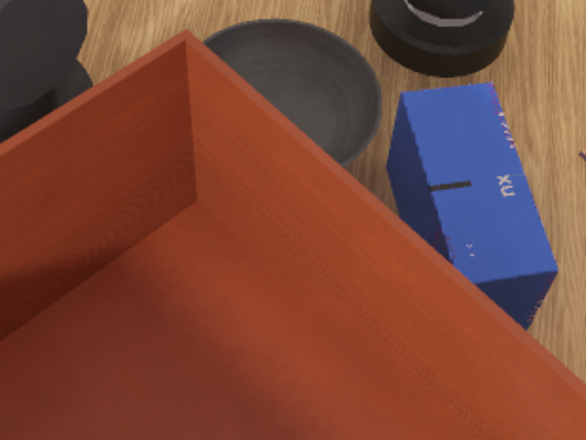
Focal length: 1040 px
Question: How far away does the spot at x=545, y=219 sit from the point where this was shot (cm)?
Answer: 76.1

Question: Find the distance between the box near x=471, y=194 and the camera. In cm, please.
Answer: 66.3

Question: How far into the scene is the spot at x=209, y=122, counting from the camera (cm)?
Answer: 65.6

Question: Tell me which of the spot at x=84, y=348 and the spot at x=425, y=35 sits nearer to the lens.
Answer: spot at x=84, y=348

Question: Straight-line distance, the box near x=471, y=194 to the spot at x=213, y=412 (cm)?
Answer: 21.6

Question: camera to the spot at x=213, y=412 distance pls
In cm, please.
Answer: 66.8

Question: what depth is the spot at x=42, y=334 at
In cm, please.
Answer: 69.4

